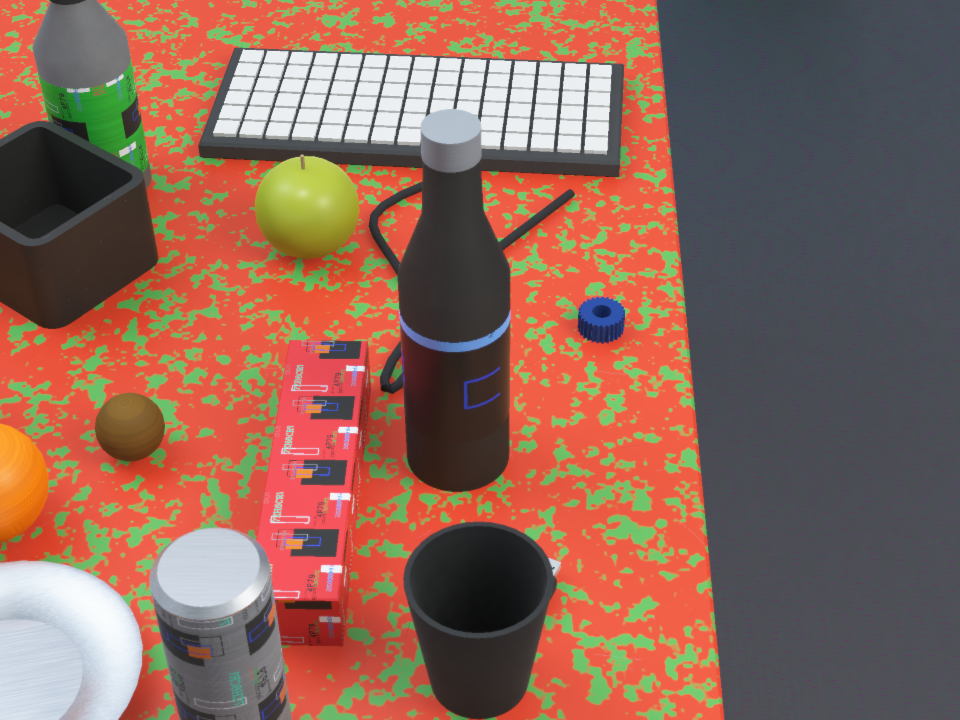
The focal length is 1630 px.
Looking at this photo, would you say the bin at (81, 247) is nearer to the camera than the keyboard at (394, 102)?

Yes

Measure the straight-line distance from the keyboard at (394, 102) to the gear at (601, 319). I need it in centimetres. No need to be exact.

Between the keyboard at (394, 102) and the gear at (601, 319), the distance is 28 centimeters.

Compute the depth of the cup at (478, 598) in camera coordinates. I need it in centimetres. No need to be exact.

Along the camera's viewing axis, the cup at (478, 598) is 84 centimeters out.

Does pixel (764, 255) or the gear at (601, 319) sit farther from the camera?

Of pixel (764, 255) and the gear at (601, 319), the one with the larger depth is pixel (764, 255).

